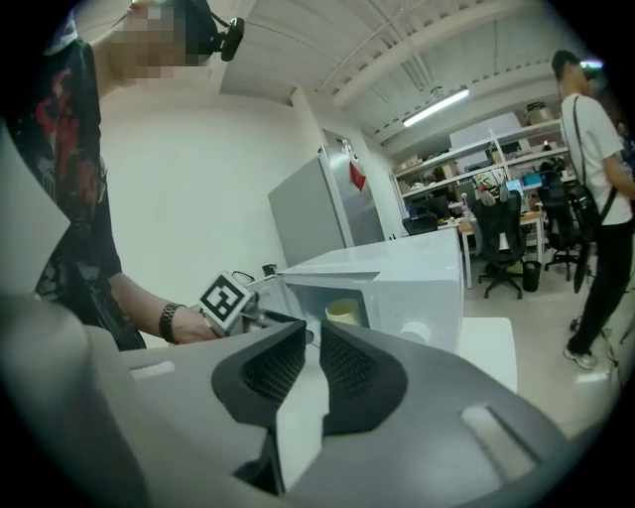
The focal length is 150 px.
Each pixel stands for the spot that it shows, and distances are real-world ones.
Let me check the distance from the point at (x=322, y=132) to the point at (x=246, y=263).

about 1515 mm

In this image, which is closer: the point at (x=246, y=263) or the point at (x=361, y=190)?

the point at (x=361, y=190)

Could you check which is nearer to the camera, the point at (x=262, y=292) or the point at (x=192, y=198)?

the point at (x=262, y=292)

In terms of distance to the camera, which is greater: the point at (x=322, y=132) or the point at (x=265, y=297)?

the point at (x=322, y=132)

